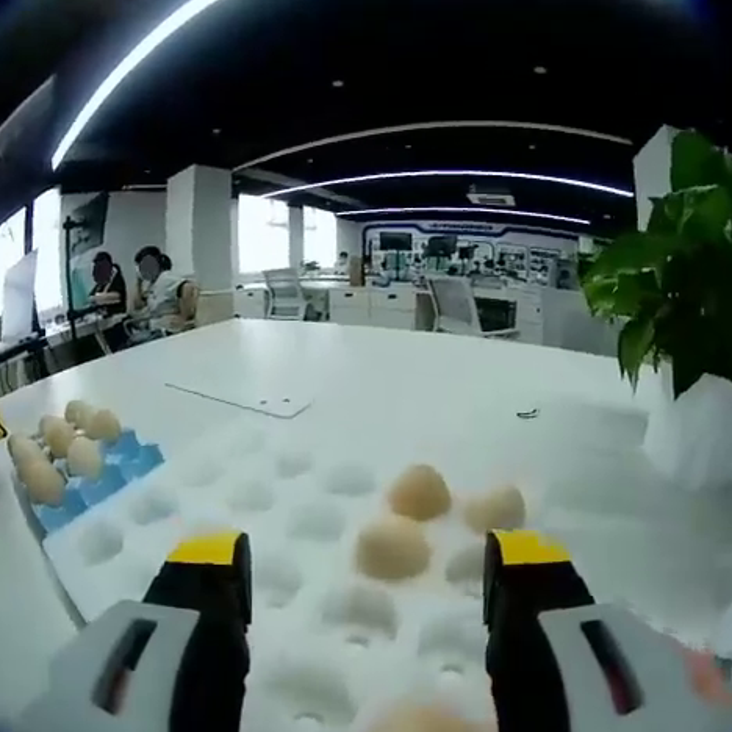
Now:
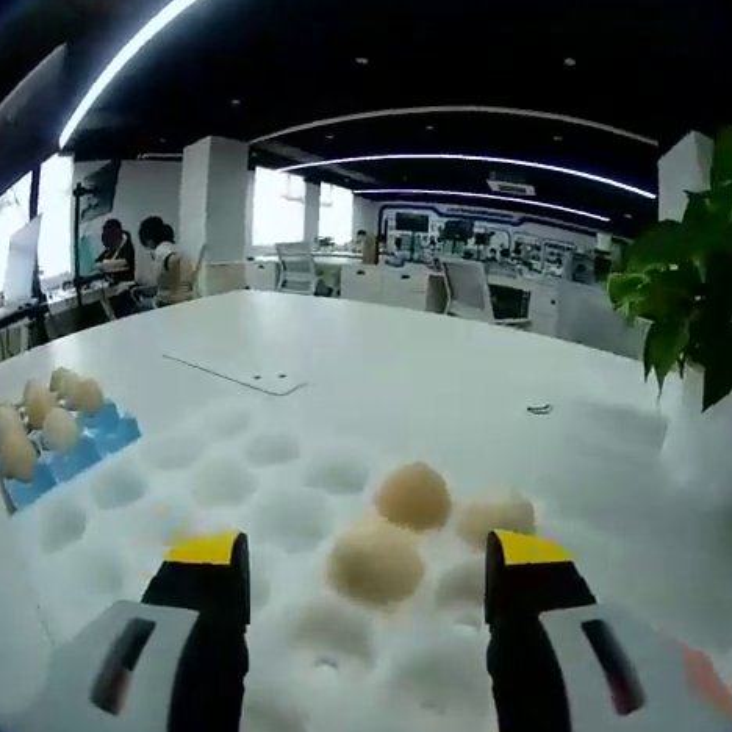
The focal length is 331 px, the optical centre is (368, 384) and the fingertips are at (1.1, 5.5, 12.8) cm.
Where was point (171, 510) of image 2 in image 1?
[203, 523]
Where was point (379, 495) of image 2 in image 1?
[389, 494]
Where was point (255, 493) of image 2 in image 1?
[277, 502]
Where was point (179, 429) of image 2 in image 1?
[197, 452]
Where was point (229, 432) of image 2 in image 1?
[244, 452]
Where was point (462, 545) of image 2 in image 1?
[464, 531]
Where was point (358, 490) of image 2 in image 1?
[369, 492]
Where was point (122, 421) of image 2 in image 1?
[143, 447]
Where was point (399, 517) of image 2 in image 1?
[408, 511]
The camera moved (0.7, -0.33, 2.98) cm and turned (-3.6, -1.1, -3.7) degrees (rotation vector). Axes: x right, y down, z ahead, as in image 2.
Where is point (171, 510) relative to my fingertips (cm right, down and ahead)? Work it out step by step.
Same point in image 1: (203, 523)
Lens distortion: too large to triangulate
Depth ≈ 15.9 cm
Right of the camera ≈ -11.6 cm
Down from the camera ≈ 7.4 cm
Offset = (right, down, depth) - fingertips = (-11.6, 7.4, 15.9) - (1.1, 5.5, 12.8) = (-12.7, 1.9, 3.1) cm
Between the fingers? no
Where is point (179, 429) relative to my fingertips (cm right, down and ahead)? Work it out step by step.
Same point in image 1: (197, 452)
Lens distortion: too large to triangulate
Depth ≈ 23.4 cm
Right of the camera ≈ -15.3 cm
Down from the camera ≈ 3.6 cm
Offset = (right, down, depth) - fingertips = (-15.3, 3.6, 23.4) - (1.1, 5.5, 12.8) = (-16.4, -1.9, 10.6) cm
Between the fingers? no
